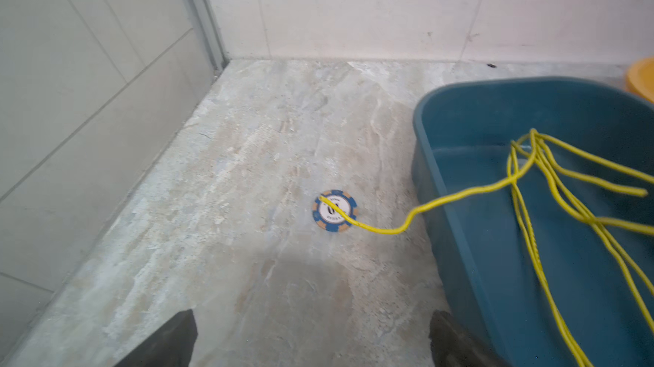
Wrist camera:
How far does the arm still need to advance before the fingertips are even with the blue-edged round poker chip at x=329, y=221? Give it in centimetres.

11.4 centimetres along the approach axis.

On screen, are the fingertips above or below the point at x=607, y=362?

In the photo, the fingertips are above the point at x=607, y=362.

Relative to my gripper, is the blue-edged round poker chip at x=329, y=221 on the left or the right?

Confirmed: right.

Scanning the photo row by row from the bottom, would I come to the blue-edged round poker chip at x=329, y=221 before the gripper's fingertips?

No.

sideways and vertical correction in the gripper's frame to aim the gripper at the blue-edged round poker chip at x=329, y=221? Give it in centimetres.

Move the gripper 1.8 centimetres to the right and 3.7 centimetres down.

